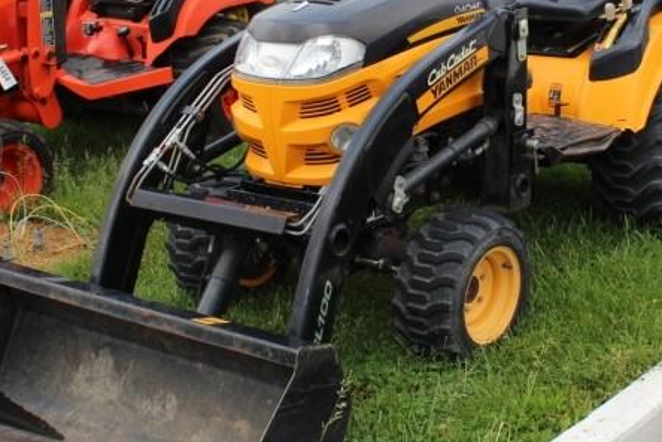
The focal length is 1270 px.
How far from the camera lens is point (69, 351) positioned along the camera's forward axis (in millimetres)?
4072

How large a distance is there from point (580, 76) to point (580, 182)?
1.03 meters

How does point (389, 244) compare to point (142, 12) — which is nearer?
point (389, 244)

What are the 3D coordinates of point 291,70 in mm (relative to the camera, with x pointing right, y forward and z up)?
(-128, 4156, 489)

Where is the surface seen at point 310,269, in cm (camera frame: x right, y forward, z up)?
(-6, 378, -14)

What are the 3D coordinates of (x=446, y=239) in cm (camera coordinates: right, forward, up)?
(38, 419, -6)

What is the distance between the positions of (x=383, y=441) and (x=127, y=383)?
0.79 metres

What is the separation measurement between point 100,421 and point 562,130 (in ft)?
7.33

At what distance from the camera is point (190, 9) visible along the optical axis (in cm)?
719

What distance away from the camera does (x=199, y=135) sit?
15.3 ft

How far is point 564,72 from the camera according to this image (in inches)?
209

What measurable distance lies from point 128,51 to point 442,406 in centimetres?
377

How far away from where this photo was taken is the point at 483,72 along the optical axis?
182 inches

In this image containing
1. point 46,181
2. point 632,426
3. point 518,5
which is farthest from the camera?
point 46,181

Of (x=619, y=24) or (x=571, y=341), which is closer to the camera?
(x=571, y=341)

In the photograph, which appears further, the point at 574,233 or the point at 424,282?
the point at 574,233

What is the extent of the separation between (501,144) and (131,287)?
1.43 metres

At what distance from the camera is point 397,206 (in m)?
4.15

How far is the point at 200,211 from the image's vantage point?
414 centimetres

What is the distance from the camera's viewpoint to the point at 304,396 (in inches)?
135

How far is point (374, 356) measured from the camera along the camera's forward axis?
4.39 meters

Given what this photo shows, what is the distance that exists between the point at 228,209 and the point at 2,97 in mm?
2988

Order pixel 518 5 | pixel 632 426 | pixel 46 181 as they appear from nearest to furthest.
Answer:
pixel 632 426
pixel 518 5
pixel 46 181
